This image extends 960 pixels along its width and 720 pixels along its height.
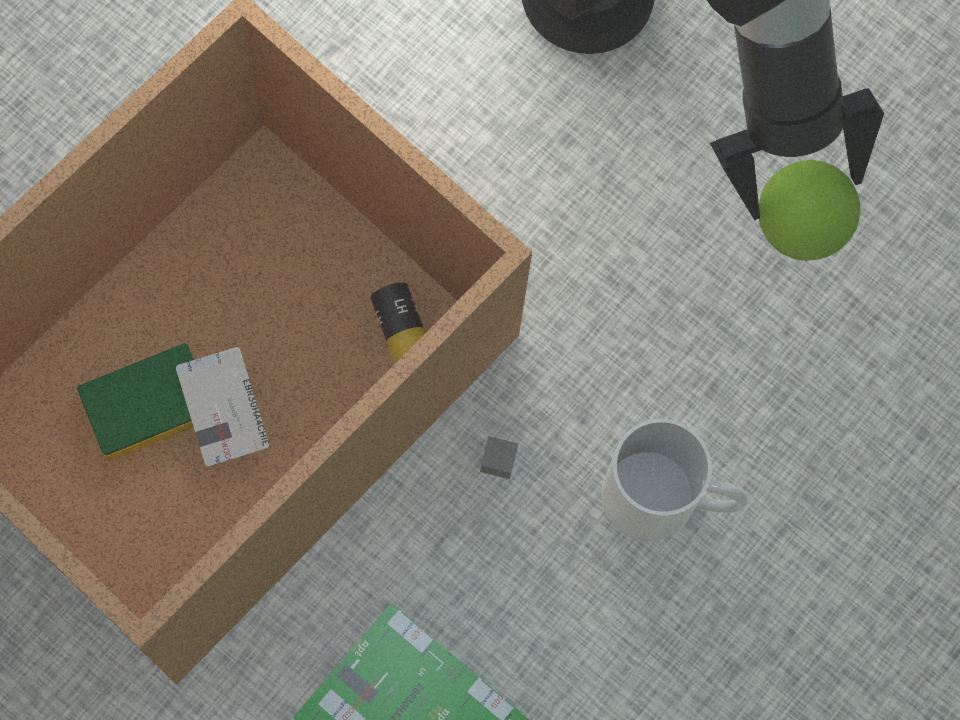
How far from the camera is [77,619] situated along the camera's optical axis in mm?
1640

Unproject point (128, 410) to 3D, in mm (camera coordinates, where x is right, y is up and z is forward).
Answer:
(-284, -41, 1655)

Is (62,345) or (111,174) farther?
(62,345)

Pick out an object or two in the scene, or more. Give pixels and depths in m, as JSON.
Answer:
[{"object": "sponge", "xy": [138, 403], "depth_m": 1.656}, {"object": "block", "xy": [499, 457], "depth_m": 1.659}]

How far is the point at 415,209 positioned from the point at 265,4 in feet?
0.998

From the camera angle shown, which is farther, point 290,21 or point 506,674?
point 290,21

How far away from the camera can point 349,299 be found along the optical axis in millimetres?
1715

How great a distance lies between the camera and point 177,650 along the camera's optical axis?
152.8 centimetres

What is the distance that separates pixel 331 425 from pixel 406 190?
0.737 feet

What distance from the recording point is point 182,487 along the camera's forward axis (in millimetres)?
1668

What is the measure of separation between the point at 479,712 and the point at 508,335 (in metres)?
0.305

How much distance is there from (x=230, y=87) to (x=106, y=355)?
0.816 ft

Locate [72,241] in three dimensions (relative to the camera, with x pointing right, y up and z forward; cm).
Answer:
(-31.9, 9.3, 160.3)

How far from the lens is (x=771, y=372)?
171.1 centimetres

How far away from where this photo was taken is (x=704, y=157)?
5.777 feet

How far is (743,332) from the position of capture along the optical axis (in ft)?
5.641

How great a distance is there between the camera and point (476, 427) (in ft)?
5.548

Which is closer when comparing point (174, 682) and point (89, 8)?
point (174, 682)
